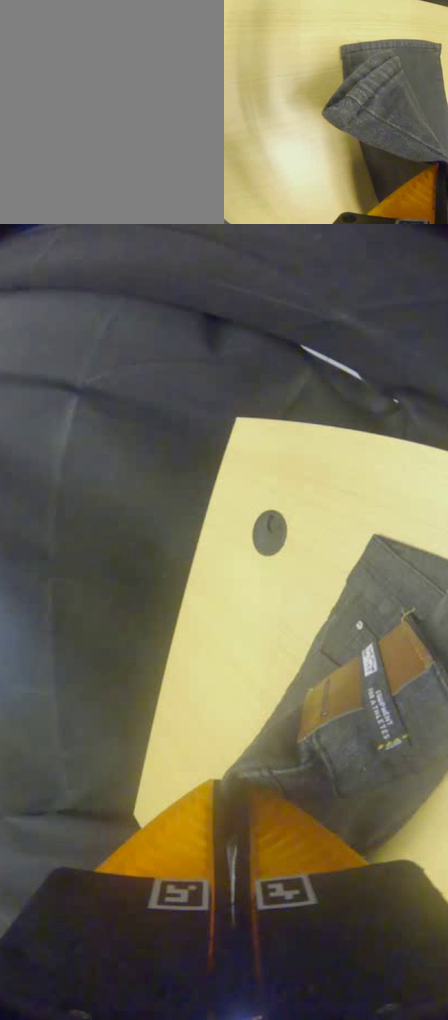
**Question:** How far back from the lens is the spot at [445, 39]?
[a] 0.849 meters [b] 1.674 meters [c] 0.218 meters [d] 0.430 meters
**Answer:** [d]

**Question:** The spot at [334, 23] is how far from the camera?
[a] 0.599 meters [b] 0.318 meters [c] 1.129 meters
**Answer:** [b]

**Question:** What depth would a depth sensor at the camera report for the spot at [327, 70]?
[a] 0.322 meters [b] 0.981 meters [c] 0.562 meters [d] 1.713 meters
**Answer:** [a]

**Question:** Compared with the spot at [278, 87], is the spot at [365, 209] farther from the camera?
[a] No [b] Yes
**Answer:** [b]

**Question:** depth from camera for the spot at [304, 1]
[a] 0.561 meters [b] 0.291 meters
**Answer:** [b]

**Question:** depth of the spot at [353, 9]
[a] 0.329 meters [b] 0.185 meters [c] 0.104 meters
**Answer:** [a]

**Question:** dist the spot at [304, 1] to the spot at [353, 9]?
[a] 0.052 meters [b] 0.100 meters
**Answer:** [b]

